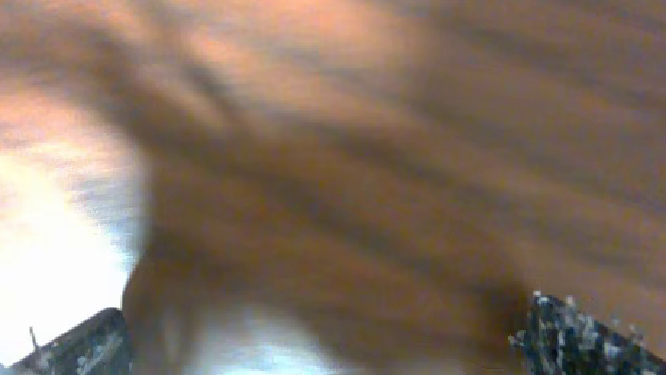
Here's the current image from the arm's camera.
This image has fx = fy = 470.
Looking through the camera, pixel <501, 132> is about 95 millimetres away.
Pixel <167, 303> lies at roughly 96 millimetres from the camera.
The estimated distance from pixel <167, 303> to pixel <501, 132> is 76 millimetres.
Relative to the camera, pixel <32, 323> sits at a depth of 96 millimetres.
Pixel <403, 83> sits 93 millimetres from the camera.
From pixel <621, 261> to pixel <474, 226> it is 32 millimetres.
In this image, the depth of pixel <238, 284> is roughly 96 millimetres.
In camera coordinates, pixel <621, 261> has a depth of 99 millimetres.
